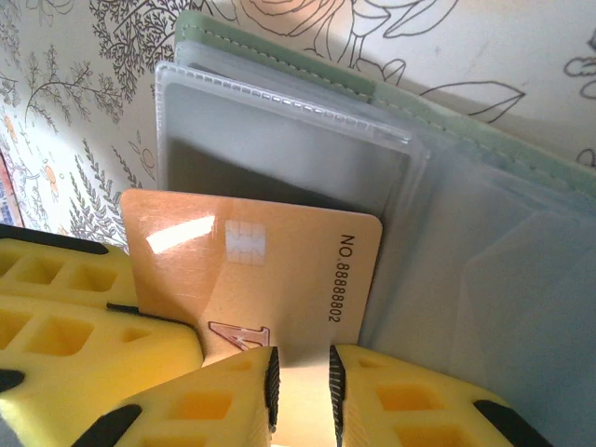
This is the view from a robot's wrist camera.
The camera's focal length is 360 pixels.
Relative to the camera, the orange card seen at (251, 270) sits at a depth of 82 millimetres.
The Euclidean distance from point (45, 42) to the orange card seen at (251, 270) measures 157 millimetres.
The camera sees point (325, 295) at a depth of 83 millimetres.
